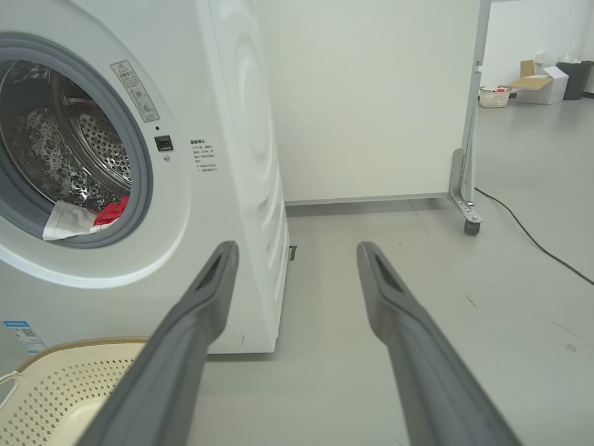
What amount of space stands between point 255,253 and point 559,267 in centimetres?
81.0

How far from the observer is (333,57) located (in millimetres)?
867

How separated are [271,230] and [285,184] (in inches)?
17.16

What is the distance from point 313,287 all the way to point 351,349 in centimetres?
23.1

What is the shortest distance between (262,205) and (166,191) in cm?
18.8

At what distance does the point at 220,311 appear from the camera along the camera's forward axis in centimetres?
8.7

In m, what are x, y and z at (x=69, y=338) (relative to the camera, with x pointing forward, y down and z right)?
(0.620, 0.252, -0.500)

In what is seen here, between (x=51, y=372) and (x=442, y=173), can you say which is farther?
(x=442, y=173)

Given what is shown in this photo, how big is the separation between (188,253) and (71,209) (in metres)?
0.28

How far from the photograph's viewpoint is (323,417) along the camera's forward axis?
510 millimetres

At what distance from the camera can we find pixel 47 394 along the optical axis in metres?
0.52

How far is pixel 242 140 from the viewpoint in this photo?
1.614 feet

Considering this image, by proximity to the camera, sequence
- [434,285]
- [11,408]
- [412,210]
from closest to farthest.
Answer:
[11,408]
[434,285]
[412,210]

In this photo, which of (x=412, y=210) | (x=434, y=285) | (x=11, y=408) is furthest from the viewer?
(x=412, y=210)

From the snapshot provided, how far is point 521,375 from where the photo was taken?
1.773 ft

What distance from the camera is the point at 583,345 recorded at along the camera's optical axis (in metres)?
0.58

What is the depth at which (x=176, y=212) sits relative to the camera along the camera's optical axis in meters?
0.49

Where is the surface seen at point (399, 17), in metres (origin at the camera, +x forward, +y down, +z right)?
(0.802, -0.519, 0.258)

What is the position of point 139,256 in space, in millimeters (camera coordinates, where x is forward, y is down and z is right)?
(532, 60, -284)

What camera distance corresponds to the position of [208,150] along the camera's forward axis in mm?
426

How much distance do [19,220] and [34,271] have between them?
102 millimetres

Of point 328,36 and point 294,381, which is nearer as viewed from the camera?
point 294,381

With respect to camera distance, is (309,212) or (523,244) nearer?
(523,244)
